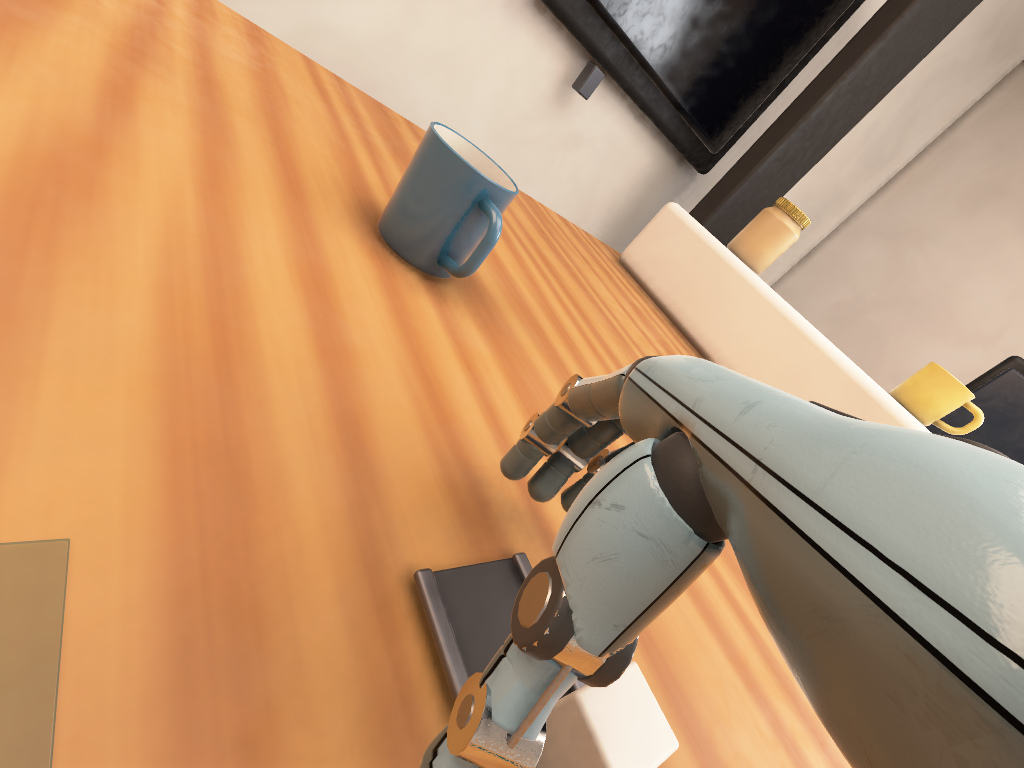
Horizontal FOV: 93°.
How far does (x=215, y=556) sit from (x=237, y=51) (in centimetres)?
55.7

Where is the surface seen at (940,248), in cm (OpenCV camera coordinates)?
(212.4, -67.2, 240.7)

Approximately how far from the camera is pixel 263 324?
0.248 metres

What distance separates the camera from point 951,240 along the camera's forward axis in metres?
2.382

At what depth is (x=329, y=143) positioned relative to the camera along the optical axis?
19.03 inches

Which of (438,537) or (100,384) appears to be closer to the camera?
(100,384)

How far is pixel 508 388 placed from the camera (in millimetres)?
365

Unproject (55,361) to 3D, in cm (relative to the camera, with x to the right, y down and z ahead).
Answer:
(-16.0, -0.8, 17.0)

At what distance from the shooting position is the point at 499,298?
0.482 meters

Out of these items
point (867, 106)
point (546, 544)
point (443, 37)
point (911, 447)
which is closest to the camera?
point (911, 447)

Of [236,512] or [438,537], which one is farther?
[438,537]

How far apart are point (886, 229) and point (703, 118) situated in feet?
5.371

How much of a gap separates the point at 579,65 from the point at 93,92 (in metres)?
1.418

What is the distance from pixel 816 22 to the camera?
1533 millimetres

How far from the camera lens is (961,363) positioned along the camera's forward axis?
229.6 cm

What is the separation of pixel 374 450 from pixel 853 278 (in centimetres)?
314.1

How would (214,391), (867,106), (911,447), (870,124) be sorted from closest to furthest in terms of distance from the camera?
(911,447) < (214,391) < (867,106) < (870,124)

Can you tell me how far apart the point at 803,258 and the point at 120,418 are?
10.865ft

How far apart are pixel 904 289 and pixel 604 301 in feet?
8.415

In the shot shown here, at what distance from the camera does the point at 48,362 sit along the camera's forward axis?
0.169 metres

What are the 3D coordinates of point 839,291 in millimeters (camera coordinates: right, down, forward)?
(1807, -510, 2679)

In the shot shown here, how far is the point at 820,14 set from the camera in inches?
59.72

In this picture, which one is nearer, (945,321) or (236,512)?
(236,512)
